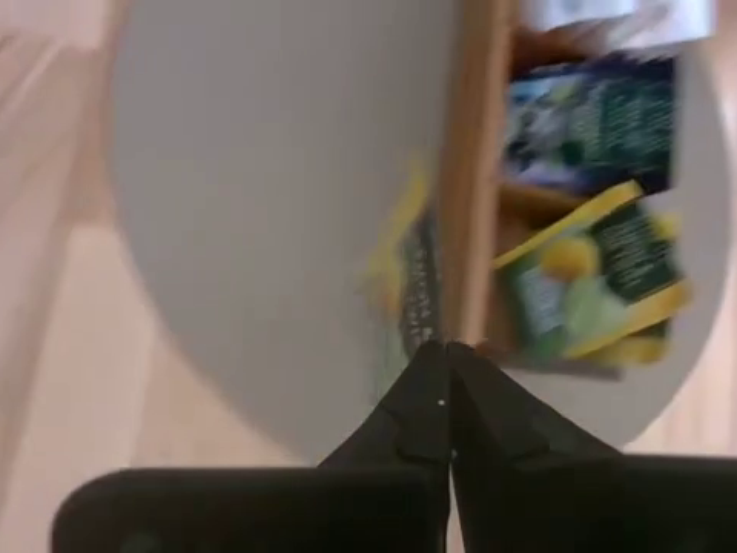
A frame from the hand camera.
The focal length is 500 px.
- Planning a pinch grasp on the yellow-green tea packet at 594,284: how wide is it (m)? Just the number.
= 0.070
